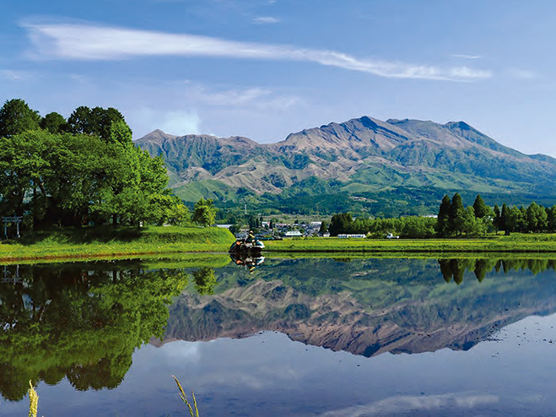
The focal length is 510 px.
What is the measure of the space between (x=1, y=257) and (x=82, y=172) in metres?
15.2

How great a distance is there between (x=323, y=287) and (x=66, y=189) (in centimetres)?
4295

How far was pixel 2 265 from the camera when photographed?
51148mm

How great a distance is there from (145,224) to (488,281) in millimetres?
54657

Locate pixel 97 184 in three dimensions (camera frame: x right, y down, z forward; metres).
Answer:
(-23.49, -3.13, 67.27)

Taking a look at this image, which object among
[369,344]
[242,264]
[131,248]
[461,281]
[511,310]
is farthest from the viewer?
[131,248]

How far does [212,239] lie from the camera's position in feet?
244

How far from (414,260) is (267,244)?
94.3ft

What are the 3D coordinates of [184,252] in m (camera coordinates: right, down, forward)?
(-11.97, 5.67, 65.86)

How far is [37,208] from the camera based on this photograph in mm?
66661

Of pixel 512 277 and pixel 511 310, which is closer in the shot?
pixel 511 310

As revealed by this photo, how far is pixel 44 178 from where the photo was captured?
6652 centimetres

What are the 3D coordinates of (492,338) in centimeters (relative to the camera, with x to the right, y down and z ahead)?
(845, 514, 2009)

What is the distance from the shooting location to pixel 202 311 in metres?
26.7

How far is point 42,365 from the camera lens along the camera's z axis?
1696 centimetres

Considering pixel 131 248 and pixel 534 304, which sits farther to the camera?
pixel 131 248

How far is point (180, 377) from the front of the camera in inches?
626

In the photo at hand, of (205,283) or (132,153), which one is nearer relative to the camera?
(205,283)

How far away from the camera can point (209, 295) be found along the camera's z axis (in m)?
31.6

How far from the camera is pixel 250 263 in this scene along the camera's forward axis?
54.0 m

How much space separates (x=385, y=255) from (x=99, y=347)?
4839 centimetres

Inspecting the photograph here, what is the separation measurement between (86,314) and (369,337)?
13697 mm

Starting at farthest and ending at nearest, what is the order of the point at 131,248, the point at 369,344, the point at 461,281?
the point at 131,248, the point at 461,281, the point at 369,344
